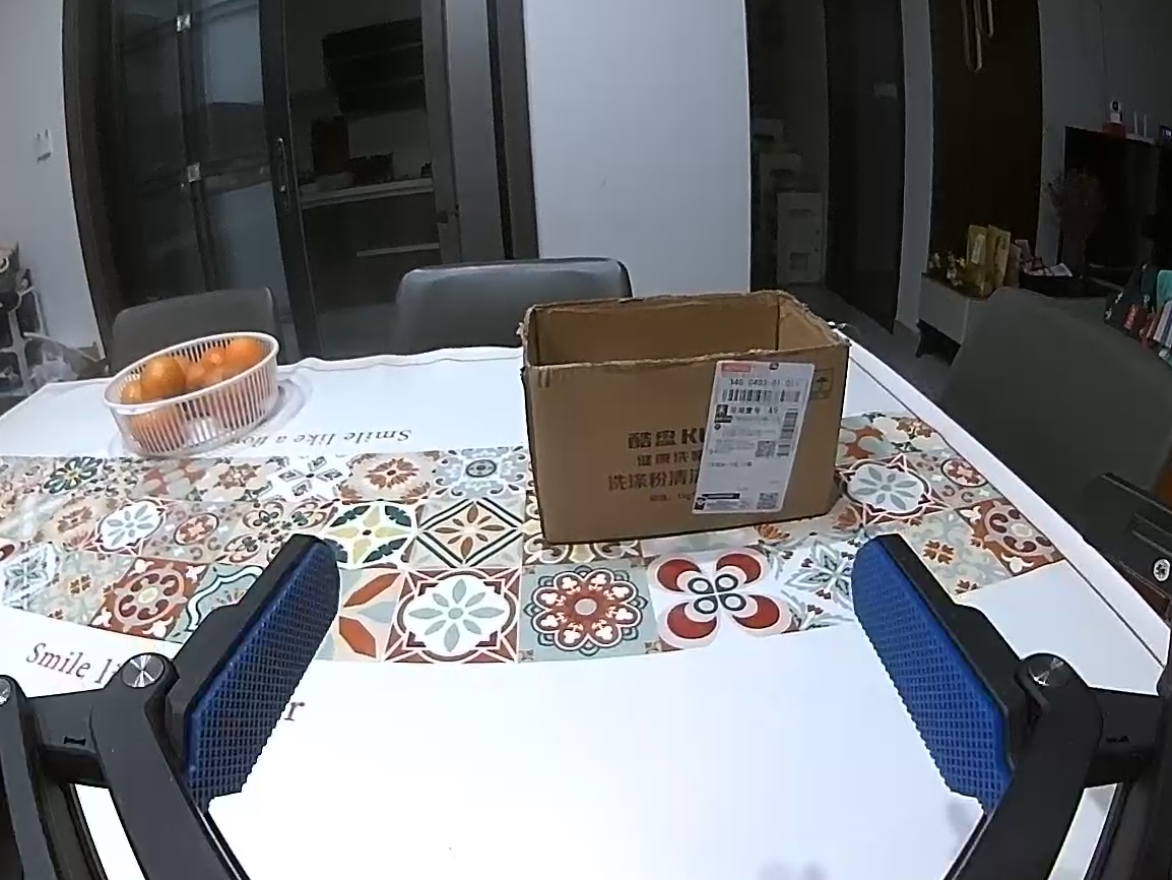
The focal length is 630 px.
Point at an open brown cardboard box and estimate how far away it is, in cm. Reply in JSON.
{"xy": [684, 418], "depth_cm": 43.4}
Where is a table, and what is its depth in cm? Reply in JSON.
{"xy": [602, 809], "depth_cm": 25.9}
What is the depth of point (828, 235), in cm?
365.9
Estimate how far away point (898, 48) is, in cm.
248.4
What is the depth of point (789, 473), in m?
0.459
